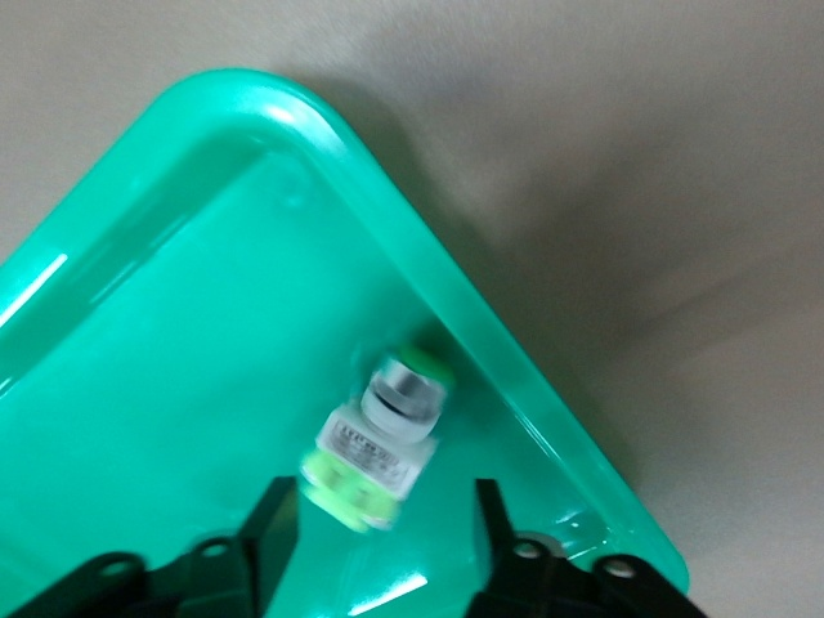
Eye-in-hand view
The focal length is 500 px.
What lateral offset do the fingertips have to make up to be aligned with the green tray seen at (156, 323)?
89 mm to the left
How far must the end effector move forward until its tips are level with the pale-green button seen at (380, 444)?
18 mm
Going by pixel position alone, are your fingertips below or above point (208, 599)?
above
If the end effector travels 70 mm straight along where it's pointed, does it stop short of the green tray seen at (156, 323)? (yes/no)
no
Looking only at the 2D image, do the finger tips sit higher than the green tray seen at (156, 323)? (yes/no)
no
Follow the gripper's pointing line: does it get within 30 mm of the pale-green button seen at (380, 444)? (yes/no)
yes
